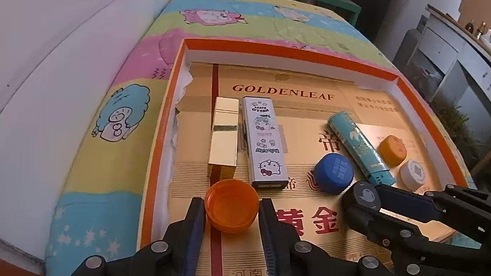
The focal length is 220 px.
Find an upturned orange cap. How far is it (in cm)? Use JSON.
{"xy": [232, 210], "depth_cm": 12.6}
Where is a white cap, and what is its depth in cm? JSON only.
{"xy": [413, 174], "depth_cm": 15.8}
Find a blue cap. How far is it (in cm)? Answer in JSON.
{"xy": [334, 172], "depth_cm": 14.8}
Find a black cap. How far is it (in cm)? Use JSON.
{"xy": [363, 195], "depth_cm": 13.8}
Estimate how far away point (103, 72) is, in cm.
20.0
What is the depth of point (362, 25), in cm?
166.2
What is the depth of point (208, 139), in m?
0.170
